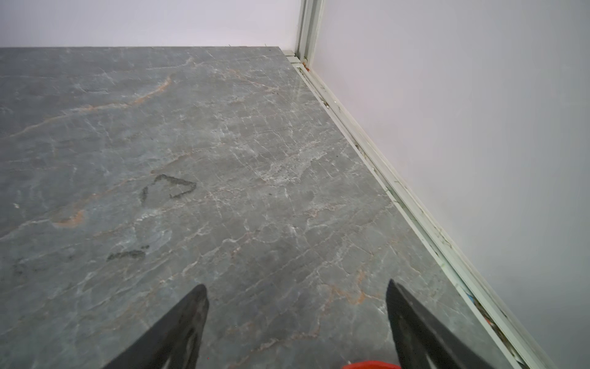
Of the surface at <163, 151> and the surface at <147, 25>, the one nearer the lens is the surface at <163, 151>.
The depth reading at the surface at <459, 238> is 10.9 inches.
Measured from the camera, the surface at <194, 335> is 3.4 inches away.
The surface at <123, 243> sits 6.9 inches from the camera.
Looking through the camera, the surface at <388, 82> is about 12.8 inches away.
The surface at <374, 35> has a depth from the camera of 13.0 inches.
